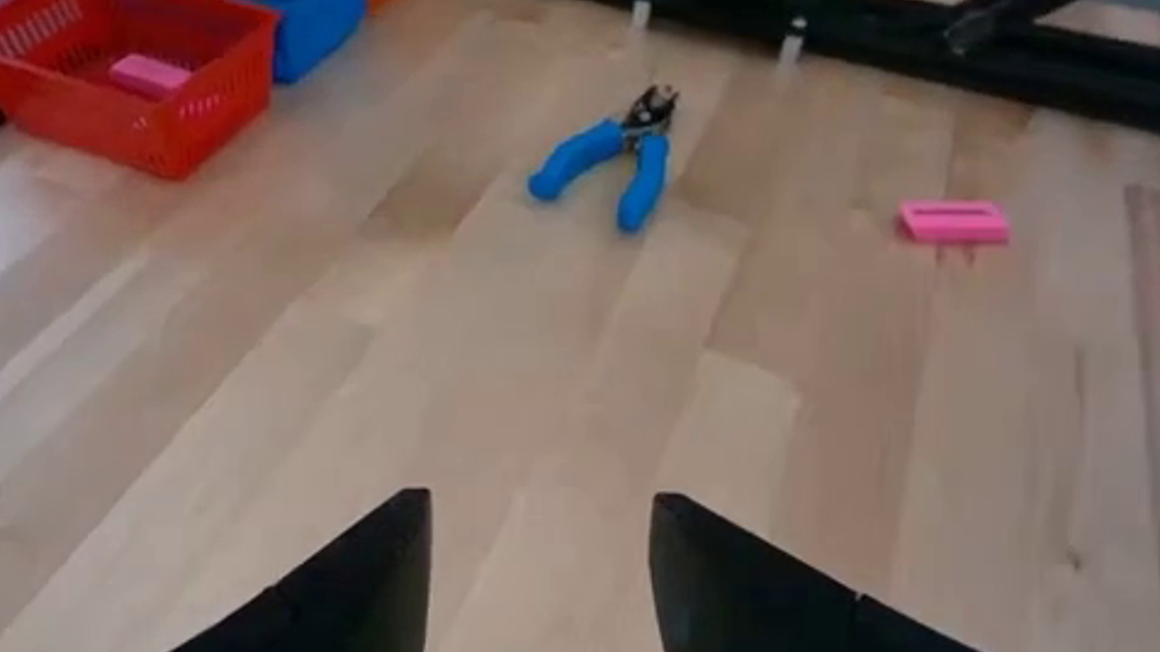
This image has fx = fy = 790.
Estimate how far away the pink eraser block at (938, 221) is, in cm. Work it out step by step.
True size ≈ 5.4 cm
Endpoints: (903, 221), (1005, 221)
Size in pixels = 1005 − 903 = 102 px
Depth = focal length × true size ÷ size in pixels = 790 × 5.4 ÷ 102 = 41.8 cm
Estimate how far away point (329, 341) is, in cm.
36.6
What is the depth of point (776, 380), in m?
0.36
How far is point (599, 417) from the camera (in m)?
0.34
